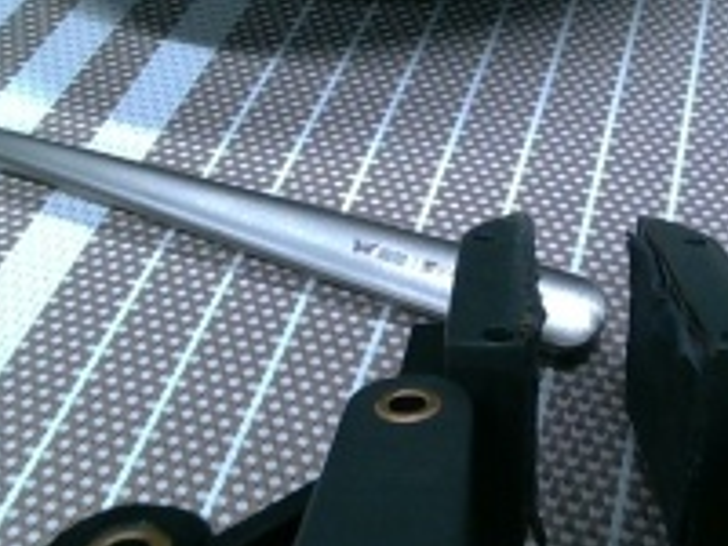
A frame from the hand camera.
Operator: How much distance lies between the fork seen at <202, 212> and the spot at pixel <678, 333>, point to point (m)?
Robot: 0.080
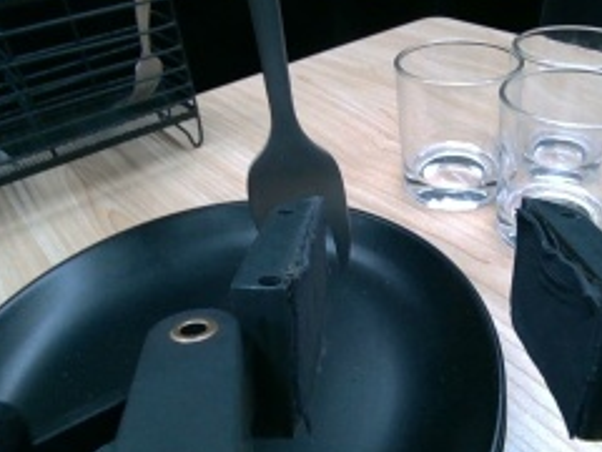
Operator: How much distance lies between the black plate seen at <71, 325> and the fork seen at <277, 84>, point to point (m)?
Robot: 0.177
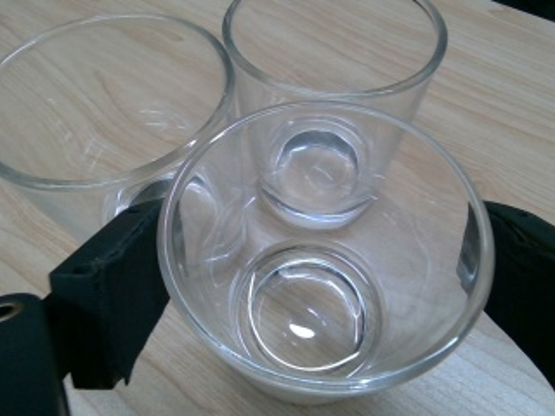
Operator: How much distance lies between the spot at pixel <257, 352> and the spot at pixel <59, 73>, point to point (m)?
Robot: 0.120
